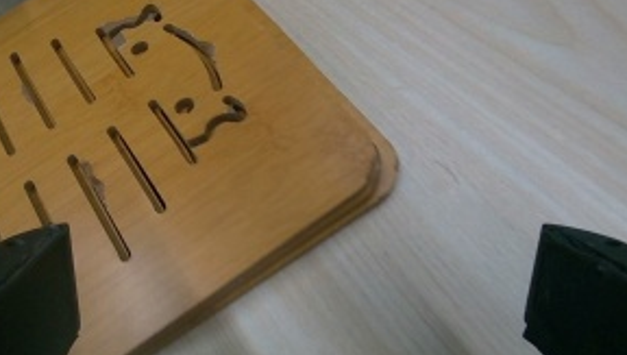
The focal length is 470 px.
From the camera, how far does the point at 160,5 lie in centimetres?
16.3

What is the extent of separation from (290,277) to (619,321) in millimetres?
75

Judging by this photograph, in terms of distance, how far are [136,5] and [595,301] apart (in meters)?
0.158

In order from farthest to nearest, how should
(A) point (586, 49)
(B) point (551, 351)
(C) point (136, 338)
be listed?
(A) point (586, 49), (C) point (136, 338), (B) point (551, 351)

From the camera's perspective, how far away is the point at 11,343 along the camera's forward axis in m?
0.059

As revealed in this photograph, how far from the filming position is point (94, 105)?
14.3 centimetres

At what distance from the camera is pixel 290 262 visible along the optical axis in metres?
0.128

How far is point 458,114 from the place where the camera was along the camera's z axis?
0.148 metres

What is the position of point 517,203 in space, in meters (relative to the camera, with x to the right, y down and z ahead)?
(0.054, 0.007, 0.134)

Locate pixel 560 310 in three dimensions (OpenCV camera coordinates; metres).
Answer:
(0.041, 0.022, 0.082)

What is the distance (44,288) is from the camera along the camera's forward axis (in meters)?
0.067

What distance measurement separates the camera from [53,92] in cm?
14.7

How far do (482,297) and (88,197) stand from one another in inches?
4.28

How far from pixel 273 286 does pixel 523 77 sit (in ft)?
0.324

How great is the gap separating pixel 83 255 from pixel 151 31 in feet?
0.260

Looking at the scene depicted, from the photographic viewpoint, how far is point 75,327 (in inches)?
3.03

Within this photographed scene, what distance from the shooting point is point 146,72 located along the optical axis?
148 millimetres

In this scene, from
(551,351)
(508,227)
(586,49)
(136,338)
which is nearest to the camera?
(551,351)

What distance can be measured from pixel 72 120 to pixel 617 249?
140mm

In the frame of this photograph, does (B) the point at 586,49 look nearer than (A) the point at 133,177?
No

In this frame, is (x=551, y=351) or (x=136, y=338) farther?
(x=136, y=338)

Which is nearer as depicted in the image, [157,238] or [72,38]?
[157,238]

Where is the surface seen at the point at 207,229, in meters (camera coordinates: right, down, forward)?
(-0.028, 0.014, 0.121)
